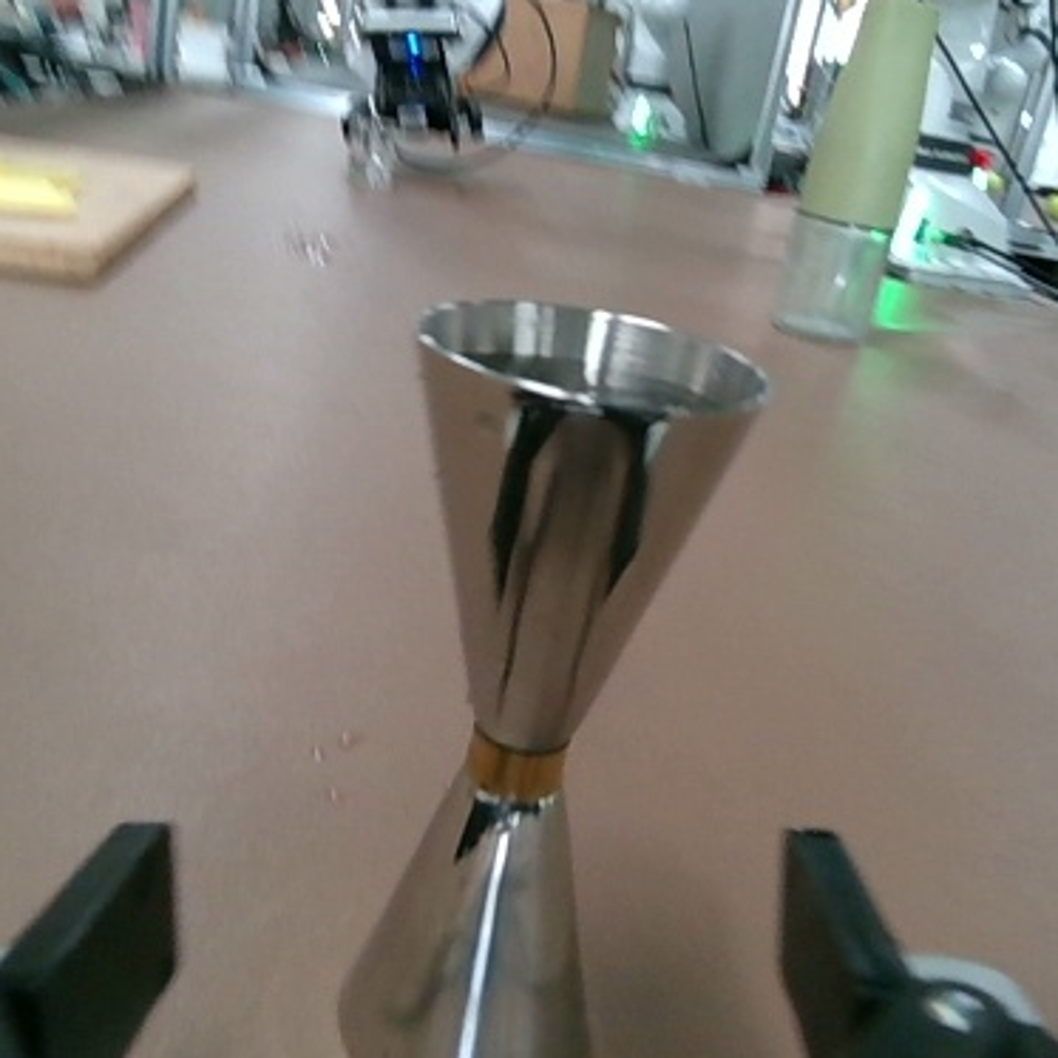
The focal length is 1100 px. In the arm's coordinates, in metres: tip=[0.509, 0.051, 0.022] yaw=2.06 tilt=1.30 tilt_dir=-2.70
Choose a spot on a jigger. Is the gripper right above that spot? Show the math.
Jigger: at (588, 426)
Spot straight below the gripper: (481, 853)
Gap right in the image ≈ 0.002 m
Gap up in the image ≈ -0.011 m (measured in the arm's xy plane; from this camera angle, the point appears above the landing spot)
Image right, in the arm's axes = (cos(yaw), sin(yaw)) = (cos(2.06), sin(2.06)) = (-0.470, 0.883)
Image up, in the arm's axes = (-sin(yaw), cos(yaw)) = (-0.883, -0.470)
Move = gap right × image right + gap up × image up = 0.002 × (-0.470, 0.883) + (-0.011) × (-0.883, -0.470) = (0.009, 0.007) m
Goal = tip + move = (0.509, 0.051) + (0.009, 0.007) = (0.518, 0.058) m
Distance to move = √(0.009² + 0.007²) = 0.011 m
Lined up (within 0.02 m)? 0.011 < 0.02, so yes
